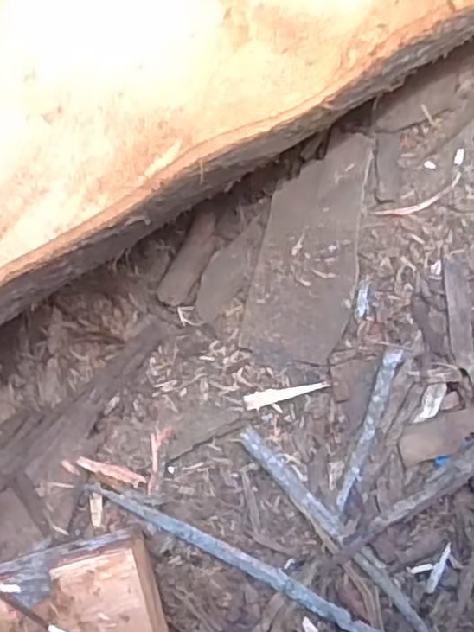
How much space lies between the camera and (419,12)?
34.10 inches

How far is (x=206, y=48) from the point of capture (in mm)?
780

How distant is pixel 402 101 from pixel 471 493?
580 mm

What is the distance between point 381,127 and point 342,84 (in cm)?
24.0

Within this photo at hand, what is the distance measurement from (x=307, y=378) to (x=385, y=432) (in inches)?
5.28

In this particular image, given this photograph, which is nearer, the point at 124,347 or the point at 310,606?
the point at 310,606

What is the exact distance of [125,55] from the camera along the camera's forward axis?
74.7 cm

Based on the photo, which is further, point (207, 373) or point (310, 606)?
point (207, 373)

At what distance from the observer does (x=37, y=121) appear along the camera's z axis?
2.377 ft

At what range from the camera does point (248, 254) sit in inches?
40.10

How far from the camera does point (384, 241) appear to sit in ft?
3.33

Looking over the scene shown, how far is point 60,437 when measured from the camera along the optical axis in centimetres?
88.9

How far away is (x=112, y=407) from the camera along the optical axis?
934mm

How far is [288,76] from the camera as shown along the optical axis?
32.05 inches

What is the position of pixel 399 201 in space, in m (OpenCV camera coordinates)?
(0.243, -0.159, 1.040)

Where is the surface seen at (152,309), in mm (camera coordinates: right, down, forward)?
(-123, 1, 1003)

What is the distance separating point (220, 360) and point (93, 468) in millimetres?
234

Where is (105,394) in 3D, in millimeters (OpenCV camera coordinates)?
(-182, 116, 924)

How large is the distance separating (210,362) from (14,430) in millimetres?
292

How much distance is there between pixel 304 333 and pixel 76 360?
1.090 ft
